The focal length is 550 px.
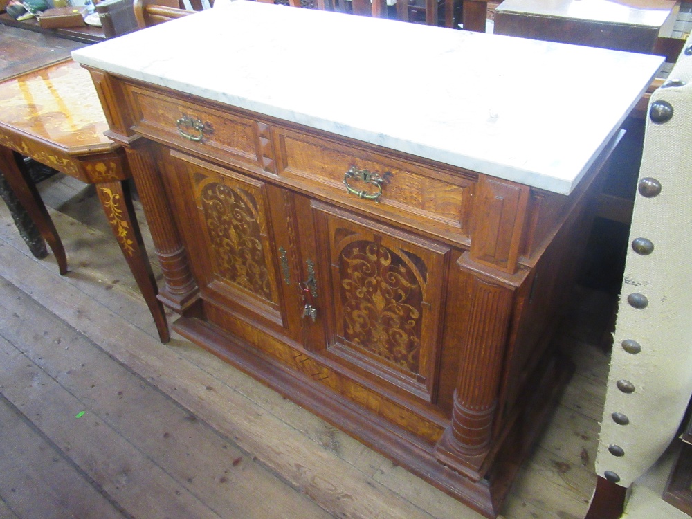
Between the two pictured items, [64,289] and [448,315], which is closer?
[448,315]

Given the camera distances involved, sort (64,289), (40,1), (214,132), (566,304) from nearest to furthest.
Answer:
(214,132)
(566,304)
(64,289)
(40,1)

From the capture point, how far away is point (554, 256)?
3.56 ft

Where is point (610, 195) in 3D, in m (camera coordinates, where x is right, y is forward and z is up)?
(0.73, 1.53, 0.18)

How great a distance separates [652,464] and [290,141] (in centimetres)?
79

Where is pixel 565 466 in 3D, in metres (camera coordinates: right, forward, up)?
(0.52, 1.32, -0.49)

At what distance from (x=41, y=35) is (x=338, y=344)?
2071mm

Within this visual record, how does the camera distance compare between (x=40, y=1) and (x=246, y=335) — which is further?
(x=40, y=1)

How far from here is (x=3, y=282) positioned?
1.97 meters

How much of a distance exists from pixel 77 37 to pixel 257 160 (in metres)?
1.67

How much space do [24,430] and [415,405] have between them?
3.45ft

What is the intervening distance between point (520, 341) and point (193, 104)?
2.57ft

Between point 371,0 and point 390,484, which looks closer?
point 390,484

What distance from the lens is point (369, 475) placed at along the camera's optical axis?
4.37ft

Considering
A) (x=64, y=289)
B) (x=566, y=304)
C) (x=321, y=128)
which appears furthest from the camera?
(x=64, y=289)

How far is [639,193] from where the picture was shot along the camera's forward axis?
67 cm

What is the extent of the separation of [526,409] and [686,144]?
89 centimetres

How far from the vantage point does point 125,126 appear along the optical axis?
1.26 metres

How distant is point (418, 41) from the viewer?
1.14 metres

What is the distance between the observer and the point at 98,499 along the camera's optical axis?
4.32 ft

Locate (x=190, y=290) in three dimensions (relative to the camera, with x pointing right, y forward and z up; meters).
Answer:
(-0.44, 1.57, -0.09)

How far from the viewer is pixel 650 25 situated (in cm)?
108

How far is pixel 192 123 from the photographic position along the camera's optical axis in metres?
1.14
